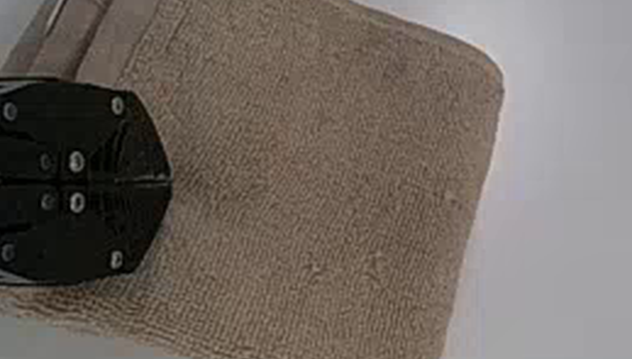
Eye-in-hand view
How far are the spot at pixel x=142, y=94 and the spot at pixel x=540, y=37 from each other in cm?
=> From the spot at pixel x=142, y=94 to the spot at pixel x=540, y=37 it is 27.8 cm.
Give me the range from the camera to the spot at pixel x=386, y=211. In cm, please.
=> The distance from the camera to the spot at pixel x=386, y=211 is 22.8 cm.
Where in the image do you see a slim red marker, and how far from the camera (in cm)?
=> I can't see the slim red marker here.
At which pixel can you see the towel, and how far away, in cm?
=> x=311, y=181, 22.4 cm
